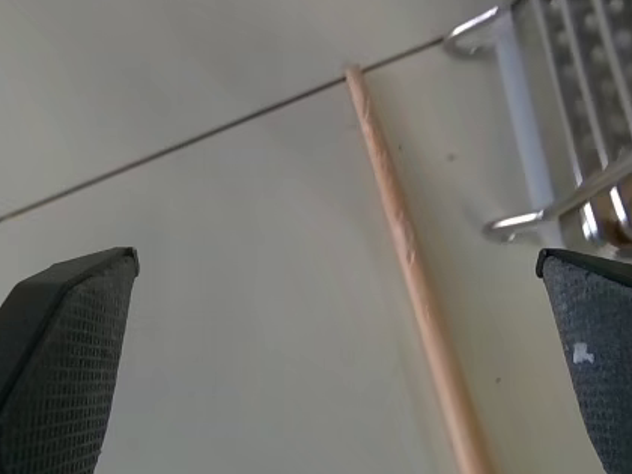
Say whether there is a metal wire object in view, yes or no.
Yes, a metal wire object is in view.
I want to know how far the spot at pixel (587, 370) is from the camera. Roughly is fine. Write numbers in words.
Nine centimetres
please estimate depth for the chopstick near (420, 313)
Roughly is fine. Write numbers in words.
Fifteen centimetres
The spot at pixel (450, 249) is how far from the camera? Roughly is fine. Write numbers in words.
Sixteen centimetres
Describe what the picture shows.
Two dark, textured gripper fingers are open above a pale surface with a thin dark line across it, where a slim light-brown stick lies near a metal wire rack or basket.
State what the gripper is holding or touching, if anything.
The gripper isn't holding anything; its two fingers are apart.
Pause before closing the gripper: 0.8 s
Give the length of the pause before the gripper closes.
0.8 s
